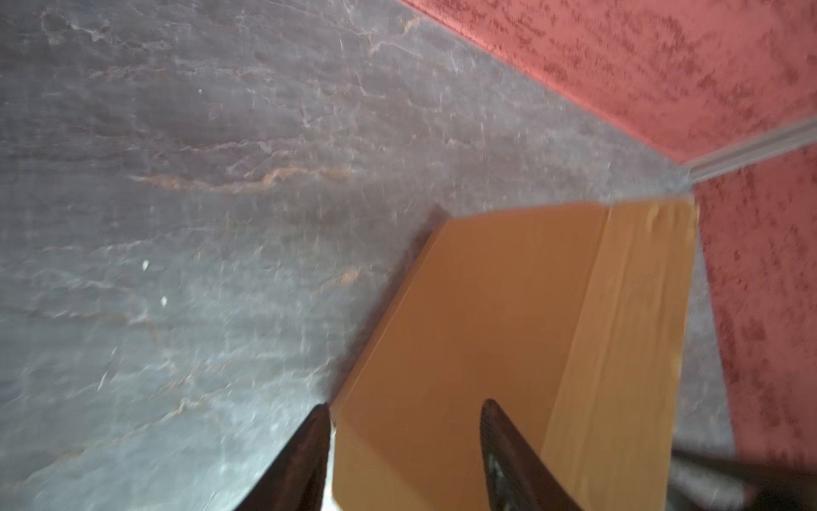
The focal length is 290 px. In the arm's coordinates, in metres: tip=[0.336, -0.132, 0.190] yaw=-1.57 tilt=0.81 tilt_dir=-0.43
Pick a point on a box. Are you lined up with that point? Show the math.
Box: at (577, 316)
Going straight down, the gripper lands at: (318, 365)
Offset right in the picture ≈ 0.107 m
Offset up in the picture ≈ 0.034 m
Picture right, in the arm's axes = (cos(yaw), sin(yaw)) = (cos(-1.57), sin(-1.57)) = (0.001, -1.000)
Picture up, in the arm's axes = (-sin(yaw), cos(yaw)) = (1.000, 0.001)
Move = offset right × picture right + offset up × picture up = 0.107 × (0.001, -1.000) + 0.034 × (1.000, 0.001) = (0.034, -0.107) m
Goal = tip + move = (0.336, -0.132) + (0.034, -0.107) = (0.370, -0.239) m
Distance to move = √(0.034² + (-0.107)²) = 0.112 m
Lined up (within 0.02 m)? 0.112 ≥ 0.02, so no
